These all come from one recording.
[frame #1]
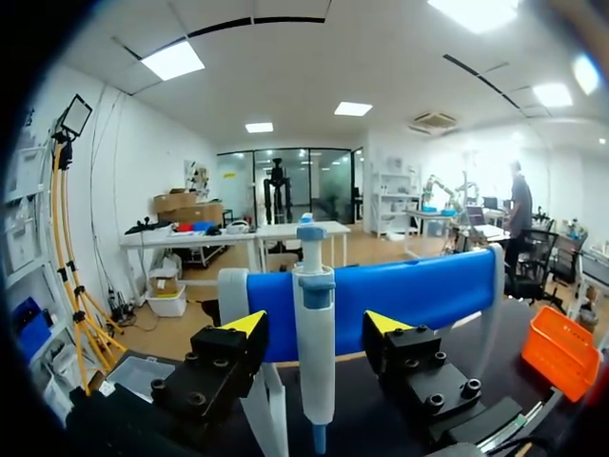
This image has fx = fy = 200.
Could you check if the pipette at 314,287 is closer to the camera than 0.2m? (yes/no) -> yes
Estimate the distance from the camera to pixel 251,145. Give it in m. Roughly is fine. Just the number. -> 5.2
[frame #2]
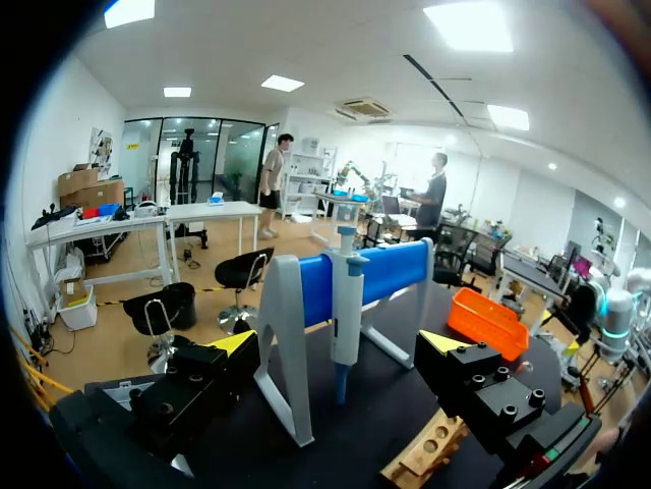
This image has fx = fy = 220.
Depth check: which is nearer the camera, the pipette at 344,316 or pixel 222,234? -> pipette at 344,316
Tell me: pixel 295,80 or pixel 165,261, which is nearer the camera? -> pixel 165,261
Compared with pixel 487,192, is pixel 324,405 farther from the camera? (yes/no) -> no
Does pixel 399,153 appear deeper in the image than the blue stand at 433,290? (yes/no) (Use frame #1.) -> yes
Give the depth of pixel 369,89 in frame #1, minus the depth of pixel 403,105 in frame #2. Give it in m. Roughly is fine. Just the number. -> -0.7
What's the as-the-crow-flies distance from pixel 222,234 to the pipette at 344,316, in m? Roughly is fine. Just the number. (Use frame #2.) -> 3.4
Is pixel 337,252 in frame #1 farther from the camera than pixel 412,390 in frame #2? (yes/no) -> yes
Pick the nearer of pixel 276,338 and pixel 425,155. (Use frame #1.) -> pixel 276,338
